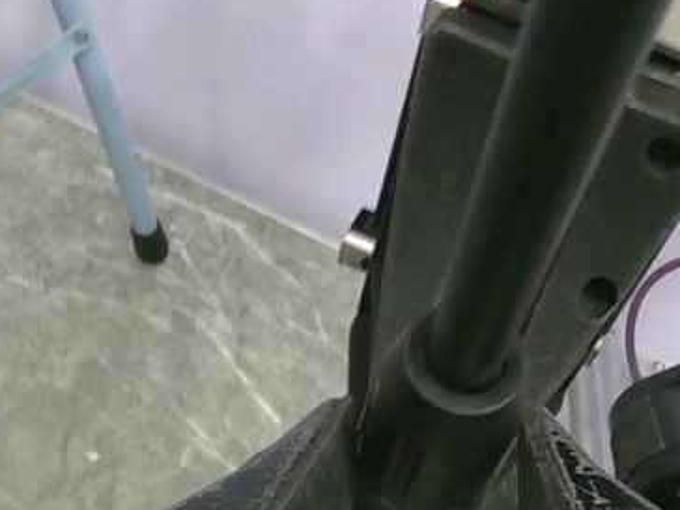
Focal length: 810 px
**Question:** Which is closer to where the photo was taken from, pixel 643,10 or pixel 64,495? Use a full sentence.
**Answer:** When pixel 643,10 and pixel 64,495 are compared by distance to the camera, the closer is pixel 643,10.

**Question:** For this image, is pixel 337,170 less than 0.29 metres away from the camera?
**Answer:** no

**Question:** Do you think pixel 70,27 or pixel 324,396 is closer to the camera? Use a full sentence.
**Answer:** When pixel 70,27 and pixel 324,396 are compared by distance to the camera, the closer is pixel 70,27.

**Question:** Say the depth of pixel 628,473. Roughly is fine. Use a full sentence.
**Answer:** The depth at pixel 628,473 is 0.35 metres.

